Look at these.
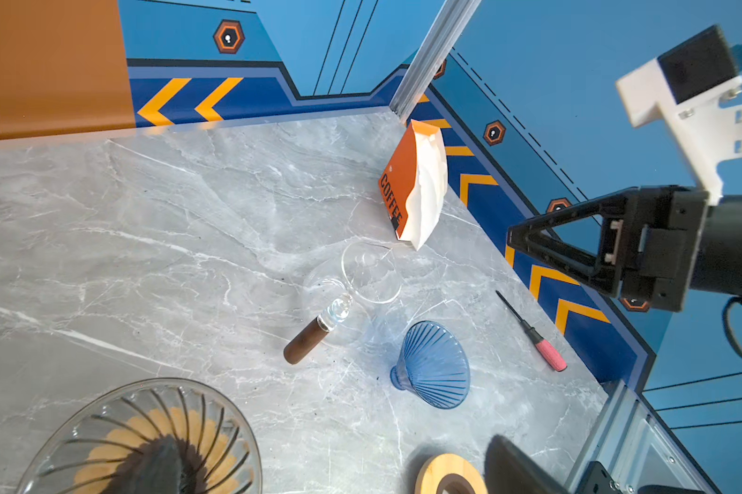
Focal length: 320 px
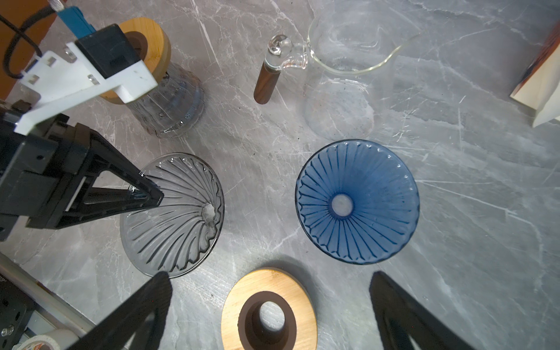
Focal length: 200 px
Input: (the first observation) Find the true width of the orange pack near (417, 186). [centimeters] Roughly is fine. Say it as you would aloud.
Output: Eleven centimetres
